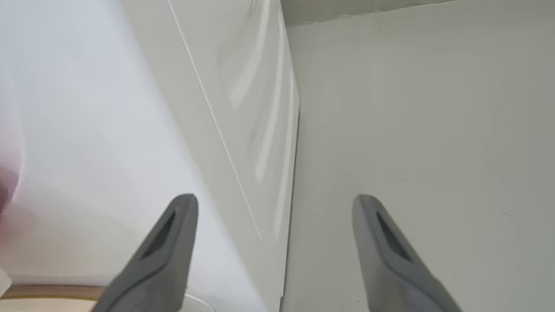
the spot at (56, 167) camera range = 26.2 centimeters.
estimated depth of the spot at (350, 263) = 51.0 centimeters.
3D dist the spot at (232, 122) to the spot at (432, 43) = 66.9 centimeters.
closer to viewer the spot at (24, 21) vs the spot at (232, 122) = The spot at (24, 21).
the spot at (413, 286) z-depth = 7.8 centimeters.
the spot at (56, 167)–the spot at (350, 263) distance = 37.5 centimeters.
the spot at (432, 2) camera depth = 97.3 centimeters.
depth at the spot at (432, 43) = 85.1 centimeters.
